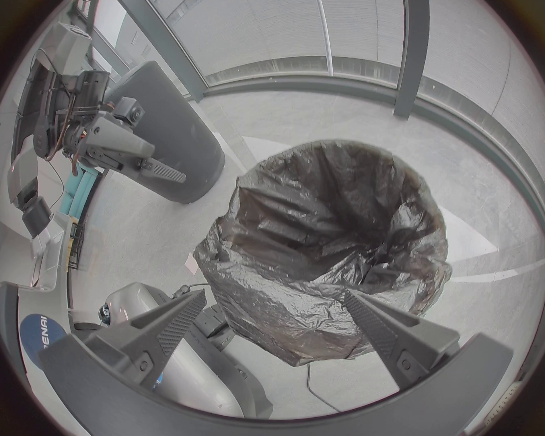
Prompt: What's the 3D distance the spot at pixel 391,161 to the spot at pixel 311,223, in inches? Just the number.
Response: 5.2

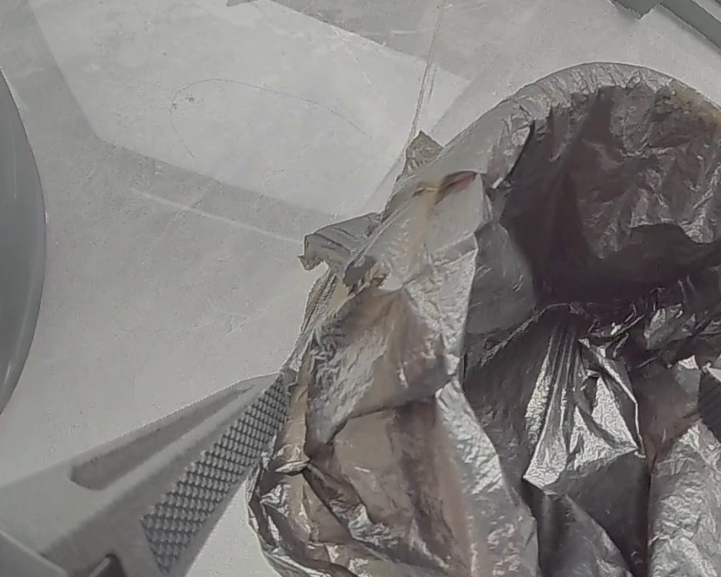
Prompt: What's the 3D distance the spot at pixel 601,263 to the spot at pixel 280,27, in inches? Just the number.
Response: 13.2

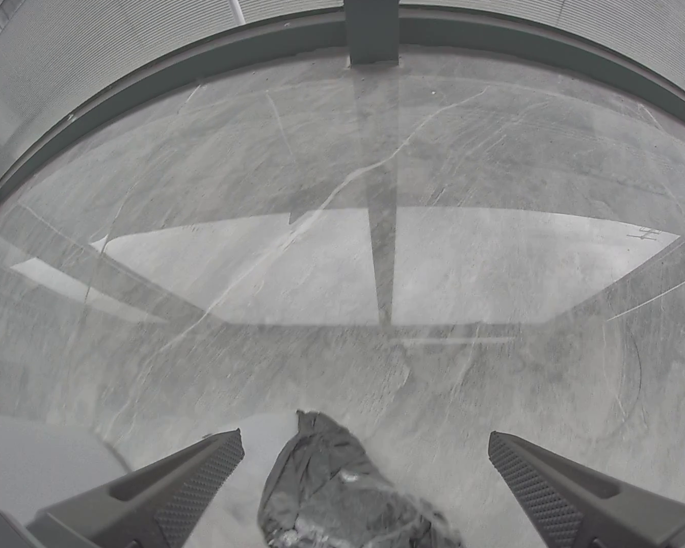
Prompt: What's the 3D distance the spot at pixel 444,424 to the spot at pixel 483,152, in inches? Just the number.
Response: 8.8

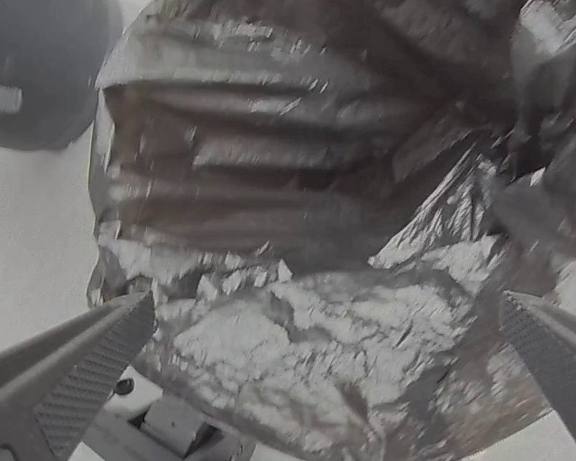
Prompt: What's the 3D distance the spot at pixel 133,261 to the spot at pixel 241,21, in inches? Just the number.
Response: 5.0

